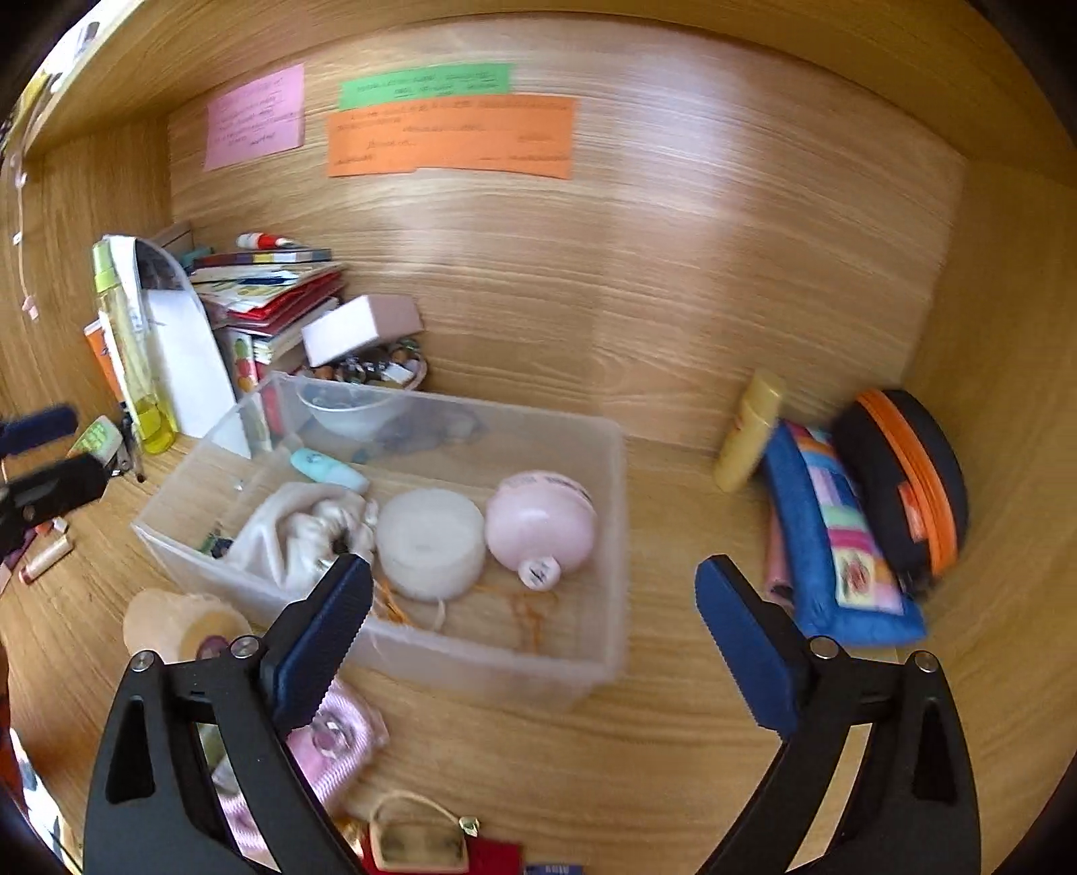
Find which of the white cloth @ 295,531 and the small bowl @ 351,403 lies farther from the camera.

the small bowl

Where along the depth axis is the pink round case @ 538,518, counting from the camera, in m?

The camera is 0.213 m from the pink round case @ 538,518.

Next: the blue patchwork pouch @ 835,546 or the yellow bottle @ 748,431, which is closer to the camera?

Looks like the blue patchwork pouch.

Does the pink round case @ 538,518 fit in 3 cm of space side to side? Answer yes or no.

no

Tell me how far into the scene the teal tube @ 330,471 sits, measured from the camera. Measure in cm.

The camera is 27.7 cm from the teal tube @ 330,471.

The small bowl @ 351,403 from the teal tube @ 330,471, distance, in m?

About 0.052 m, straight-line.

